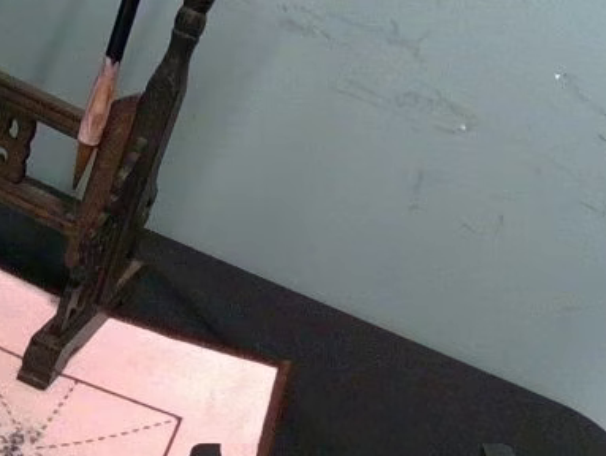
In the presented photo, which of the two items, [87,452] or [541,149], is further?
[541,149]

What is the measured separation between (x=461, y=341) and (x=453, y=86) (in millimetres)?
179

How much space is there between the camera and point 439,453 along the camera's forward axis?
340mm

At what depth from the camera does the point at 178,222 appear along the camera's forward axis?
0.425 m

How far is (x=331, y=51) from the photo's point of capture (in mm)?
382

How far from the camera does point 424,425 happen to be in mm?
359

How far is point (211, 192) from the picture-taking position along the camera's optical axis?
0.417m

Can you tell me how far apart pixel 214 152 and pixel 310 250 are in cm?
9.1

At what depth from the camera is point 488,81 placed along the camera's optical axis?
381 millimetres

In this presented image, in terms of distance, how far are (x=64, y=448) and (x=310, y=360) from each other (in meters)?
0.158

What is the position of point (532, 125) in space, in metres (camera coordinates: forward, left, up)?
(0.388, -0.143, 0.063)

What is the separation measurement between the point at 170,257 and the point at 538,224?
0.798 ft

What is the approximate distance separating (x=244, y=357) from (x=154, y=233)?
129mm

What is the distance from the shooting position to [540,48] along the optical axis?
372mm

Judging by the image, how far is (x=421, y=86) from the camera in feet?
1.263

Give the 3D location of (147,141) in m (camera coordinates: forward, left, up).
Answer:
(0.272, 0.066, 0.037)

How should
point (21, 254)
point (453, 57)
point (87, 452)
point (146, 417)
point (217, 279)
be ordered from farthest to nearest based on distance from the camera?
1. point (217, 279)
2. point (453, 57)
3. point (21, 254)
4. point (146, 417)
5. point (87, 452)

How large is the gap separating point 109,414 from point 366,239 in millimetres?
210

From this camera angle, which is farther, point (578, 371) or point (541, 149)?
point (578, 371)

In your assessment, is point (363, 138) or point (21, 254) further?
point (363, 138)

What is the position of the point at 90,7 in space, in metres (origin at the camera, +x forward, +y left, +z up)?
(0.389, 0.128, 0.133)

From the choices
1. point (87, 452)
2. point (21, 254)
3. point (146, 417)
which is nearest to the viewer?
point (87, 452)

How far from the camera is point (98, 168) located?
0.276 meters
